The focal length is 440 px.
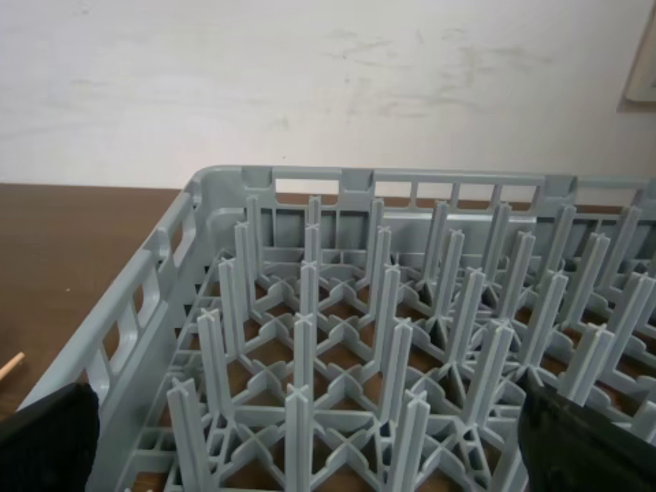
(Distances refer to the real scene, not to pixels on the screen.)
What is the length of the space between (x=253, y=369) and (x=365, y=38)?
1.363 ft

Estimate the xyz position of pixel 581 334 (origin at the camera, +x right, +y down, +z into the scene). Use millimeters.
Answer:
(202, 70, 362)

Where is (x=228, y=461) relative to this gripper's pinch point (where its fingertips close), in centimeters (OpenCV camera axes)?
(-5.2, 8.9, 15.5)

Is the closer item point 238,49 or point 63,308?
point 63,308

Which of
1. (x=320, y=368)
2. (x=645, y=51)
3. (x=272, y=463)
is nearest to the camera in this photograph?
(x=272, y=463)

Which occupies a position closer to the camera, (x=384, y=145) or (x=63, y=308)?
(x=63, y=308)

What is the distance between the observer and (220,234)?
436 millimetres

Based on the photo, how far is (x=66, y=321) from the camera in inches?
14.62

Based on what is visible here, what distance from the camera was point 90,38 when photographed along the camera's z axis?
1.770 feet

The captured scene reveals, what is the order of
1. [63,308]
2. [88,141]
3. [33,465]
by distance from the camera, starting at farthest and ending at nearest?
[88,141] > [63,308] > [33,465]

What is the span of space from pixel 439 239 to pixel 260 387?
0.226 metres

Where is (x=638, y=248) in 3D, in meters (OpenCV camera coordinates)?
(0.310, 0.002, 0.456)

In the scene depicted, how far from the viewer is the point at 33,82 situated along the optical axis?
0.566 meters

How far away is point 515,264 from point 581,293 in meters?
0.061

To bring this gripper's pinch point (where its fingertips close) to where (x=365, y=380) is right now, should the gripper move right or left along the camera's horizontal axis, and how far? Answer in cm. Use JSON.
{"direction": "right", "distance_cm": 3.1}

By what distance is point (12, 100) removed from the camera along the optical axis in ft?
1.894

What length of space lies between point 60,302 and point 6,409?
0.123 m

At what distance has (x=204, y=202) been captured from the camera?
16.02 inches

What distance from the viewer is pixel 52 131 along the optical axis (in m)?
0.597

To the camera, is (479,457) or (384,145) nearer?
(479,457)

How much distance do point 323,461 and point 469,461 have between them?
85mm

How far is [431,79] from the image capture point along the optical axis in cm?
55.4

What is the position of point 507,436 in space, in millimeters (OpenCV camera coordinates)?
(109, 116, 274)

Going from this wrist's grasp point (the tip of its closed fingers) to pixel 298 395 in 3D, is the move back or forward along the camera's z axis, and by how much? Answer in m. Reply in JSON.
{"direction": "forward", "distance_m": 0.111}

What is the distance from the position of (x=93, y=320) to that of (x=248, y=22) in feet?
1.430

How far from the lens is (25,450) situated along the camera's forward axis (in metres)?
0.070

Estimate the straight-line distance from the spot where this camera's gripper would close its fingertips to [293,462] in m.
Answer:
0.149
